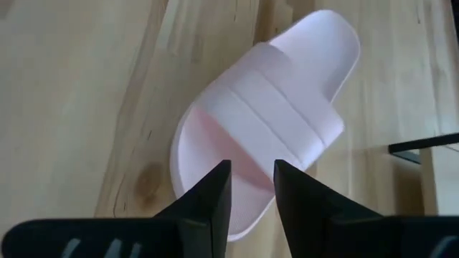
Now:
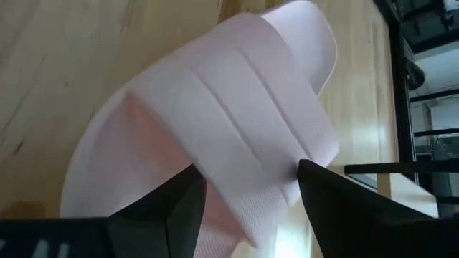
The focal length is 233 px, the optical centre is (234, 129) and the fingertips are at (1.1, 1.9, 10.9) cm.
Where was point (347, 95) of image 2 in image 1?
[390, 80]
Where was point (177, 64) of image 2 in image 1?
[222, 85]
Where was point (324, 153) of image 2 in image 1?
[329, 128]
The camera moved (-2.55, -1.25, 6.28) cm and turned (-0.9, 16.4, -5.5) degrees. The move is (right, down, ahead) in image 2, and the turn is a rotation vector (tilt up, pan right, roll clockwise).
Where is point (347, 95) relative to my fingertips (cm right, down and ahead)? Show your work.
In image 1: (390, 80)
Lens distortion: small
Corrected for the turn = (390, 80) rotated by (0.9, -16.4, 5.5) degrees = (311, 93)
Disparity in x = 311 - 347 = -36 px
Pixels from centre = 311 - 234 = 77 px
Depth = (focal length * move right - pixels from centre * move ahead) / disparity = (233 * (-2.55) - 77 * 6.28) / (-36) = (-594.15 - 483.56) / (-36) = -1077.71 / (-36) = 29.9 cm
Right of the camera ≈ 14.7 cm
Down from the camera ≈ -4.4 cm
From the fingertips = (right, down, depth) - fingertips = (14.7, -4.4, 29.9) - (1.1, 1.9, 10.9) = (13.6, -6.3, 19.0) cm
Would the fingertips close on that exact spot? no
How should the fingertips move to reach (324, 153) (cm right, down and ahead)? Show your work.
In image 1: (329, 128)
Lens distortion: small
Corrected for the turn = (329, 128) rotated by (0.9, -16.4, 5.5) degrees = (258, 130)
Disparity in x = 258 - 324 = -66 px
Pixels from centre = 258 - 234 = 24 px
Depth = (focal length * move right - pixels from centre * move ahead) / disparity = (233 * (-2.55) - 24 * 6.28) / (-66) = (-594.15 - 150.72) / (-66) = -744.87 / (-66) = 11.3 cm
Right of the camera = (x - centre x) * depth / focal length = (324 - 234) * 11.3 / 233 = 4.4 cm
Down from the camera = (y - centre y) * depth / focal length = (153 - 129) * 11.3 / 233 = 1.2 cm
From the fingertips = (right, down, depth) - fingertips = (4.4, 1.2, 11.3) - (1.1, 1.9, 10.9) = (3.3, -0.7, 0.4) cm
Would the fingertips close on that exact spot? maybe
